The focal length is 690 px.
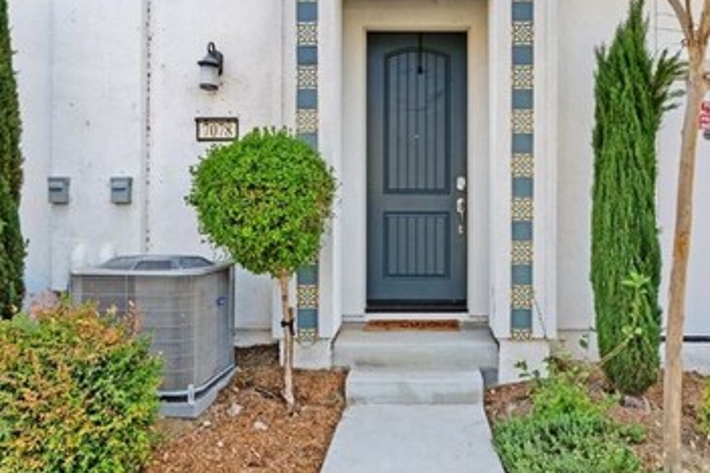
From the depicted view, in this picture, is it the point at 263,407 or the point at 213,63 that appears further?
the point at 213,63

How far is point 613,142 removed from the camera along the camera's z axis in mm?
4145

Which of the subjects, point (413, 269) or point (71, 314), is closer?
point (71, 314)

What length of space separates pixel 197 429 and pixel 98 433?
0.97 meters

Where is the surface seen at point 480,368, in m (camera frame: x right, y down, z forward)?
(0.84, 0.88, 4.53)

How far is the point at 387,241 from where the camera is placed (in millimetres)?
5579

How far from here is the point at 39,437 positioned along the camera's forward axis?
302 cm

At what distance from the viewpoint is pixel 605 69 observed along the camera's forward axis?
4.21 metres

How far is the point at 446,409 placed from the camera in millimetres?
4122

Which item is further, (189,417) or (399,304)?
(399,304)

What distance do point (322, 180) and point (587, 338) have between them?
237 centimetres

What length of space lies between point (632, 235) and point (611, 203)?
234mm

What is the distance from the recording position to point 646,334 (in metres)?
4.05

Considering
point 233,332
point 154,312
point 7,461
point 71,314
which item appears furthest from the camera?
point 233,332

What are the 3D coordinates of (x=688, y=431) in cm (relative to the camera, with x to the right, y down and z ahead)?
(187, 109, 371)

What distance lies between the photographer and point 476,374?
4.35 m

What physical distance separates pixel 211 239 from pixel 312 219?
0.63 meters

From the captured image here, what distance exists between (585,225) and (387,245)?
157 cm

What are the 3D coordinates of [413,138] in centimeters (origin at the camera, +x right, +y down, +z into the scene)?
(48, -79, 552)

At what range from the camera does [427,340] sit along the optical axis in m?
4.74

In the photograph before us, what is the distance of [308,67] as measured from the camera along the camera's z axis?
4.71 metres

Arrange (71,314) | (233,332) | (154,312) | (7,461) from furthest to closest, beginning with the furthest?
(233,332) → (154,312) → (71,314) → (7,461)

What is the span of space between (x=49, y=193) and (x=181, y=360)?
207cm
